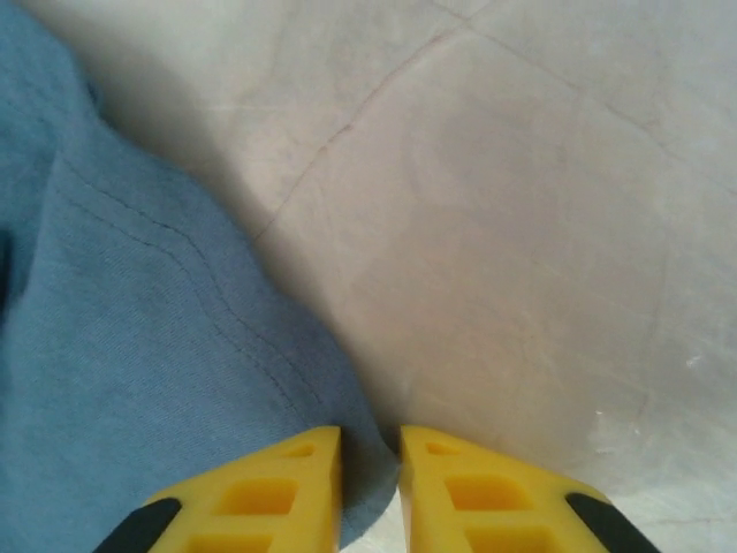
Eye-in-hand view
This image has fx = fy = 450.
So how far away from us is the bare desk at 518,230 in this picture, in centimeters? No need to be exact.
7 cm
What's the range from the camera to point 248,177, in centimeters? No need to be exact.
8 cm
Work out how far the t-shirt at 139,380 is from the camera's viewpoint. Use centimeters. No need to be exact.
10 cm
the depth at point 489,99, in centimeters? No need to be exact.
7 cm
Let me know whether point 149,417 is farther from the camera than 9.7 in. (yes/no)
no
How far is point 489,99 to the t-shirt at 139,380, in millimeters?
90 mm
